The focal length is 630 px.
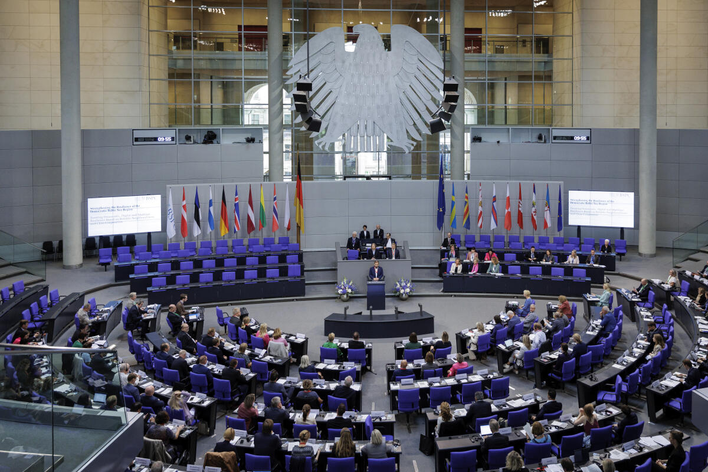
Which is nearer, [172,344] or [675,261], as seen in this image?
[172,344]

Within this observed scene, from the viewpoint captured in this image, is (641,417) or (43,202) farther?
(43,202)

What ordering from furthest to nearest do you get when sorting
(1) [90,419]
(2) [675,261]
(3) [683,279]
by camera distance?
(2) [675,261]
(3) [683,279]
(1) [90,419]

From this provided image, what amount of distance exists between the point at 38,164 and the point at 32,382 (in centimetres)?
2297

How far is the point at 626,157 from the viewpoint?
1078 inches

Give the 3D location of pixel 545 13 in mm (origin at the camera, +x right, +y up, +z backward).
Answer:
(8798, 10208, -28938)

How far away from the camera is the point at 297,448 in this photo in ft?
29.6

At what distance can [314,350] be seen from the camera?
1574 cm

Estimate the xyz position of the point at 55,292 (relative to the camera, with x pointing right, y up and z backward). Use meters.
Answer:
(-8.24, -1.57, -17.36)

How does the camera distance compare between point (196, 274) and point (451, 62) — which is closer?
point (196, 274)

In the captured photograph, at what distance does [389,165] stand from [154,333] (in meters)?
15.8

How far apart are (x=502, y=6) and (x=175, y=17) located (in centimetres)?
1471

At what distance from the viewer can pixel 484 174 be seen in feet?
90.0

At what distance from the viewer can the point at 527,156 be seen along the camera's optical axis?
27562mm

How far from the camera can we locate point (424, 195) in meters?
26.0

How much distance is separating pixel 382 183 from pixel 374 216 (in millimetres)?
1381

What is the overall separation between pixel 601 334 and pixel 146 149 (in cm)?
1927

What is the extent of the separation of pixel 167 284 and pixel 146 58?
12462 mm

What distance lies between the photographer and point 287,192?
24.5 meters

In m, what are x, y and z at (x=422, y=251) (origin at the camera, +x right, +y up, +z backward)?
(2.76, -0.63, -25.28)

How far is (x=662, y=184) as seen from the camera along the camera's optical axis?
2752cm

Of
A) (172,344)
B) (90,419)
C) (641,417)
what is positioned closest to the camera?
(90,419)

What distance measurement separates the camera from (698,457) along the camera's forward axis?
846 cm
